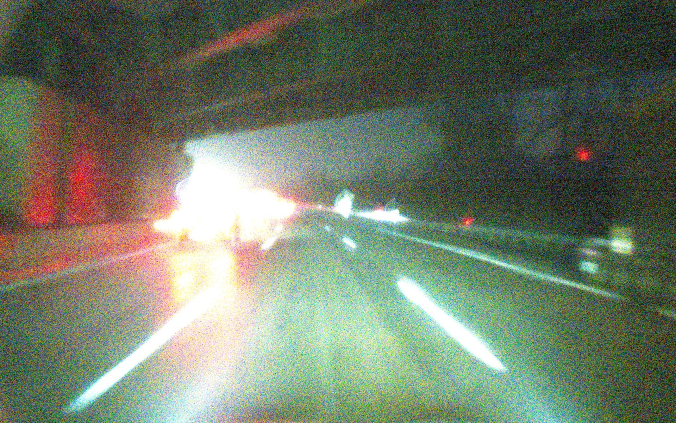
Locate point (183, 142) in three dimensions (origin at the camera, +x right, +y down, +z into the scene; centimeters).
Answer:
(-976, -380, 3466)

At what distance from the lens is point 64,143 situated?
17.0m

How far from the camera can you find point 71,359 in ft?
18.2

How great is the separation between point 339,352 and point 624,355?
3013mm

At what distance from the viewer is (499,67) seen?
51.3 feet

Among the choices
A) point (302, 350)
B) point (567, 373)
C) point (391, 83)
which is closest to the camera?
point (567, 373)

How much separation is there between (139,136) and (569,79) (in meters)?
17.2

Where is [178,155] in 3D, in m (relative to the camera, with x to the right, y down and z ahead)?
(-9.08, -2.74, 31.29)

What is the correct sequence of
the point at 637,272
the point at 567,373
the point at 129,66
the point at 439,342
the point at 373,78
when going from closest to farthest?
the point at 567,373 < the point at 439,342 < the point at 637,272 < the point at 373,78 < the point at 129,66

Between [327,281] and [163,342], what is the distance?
213 inches

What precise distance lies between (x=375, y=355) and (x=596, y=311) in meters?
4.22

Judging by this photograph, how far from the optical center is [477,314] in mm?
8267

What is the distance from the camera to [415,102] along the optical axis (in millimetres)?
18251

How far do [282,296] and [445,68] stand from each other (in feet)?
33.5

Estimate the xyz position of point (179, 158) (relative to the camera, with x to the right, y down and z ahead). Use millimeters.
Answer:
(-9156, -2651, 31681)

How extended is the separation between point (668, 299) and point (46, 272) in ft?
39.8

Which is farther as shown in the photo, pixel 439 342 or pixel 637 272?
pixel 637 272

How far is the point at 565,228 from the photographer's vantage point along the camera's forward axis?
35920mm

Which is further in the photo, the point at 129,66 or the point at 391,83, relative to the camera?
the point at 129,66

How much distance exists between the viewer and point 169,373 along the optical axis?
520cm

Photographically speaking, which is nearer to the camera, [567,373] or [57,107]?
[567,373]

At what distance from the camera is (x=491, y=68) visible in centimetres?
1527

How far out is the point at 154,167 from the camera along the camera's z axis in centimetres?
2616
